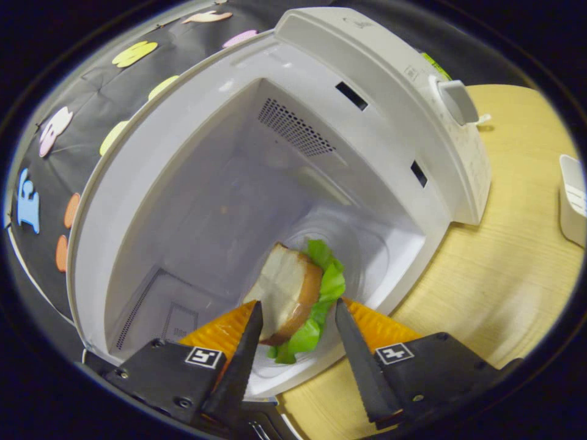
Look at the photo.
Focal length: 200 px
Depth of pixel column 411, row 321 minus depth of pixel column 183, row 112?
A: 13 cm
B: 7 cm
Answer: B
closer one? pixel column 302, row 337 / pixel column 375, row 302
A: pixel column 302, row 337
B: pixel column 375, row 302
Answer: A
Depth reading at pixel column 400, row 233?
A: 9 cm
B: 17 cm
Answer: B
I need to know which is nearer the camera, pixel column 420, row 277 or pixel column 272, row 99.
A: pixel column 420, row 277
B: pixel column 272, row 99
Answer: B
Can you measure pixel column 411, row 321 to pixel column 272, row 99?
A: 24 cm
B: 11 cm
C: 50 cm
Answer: A
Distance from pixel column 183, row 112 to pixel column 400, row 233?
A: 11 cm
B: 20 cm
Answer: B
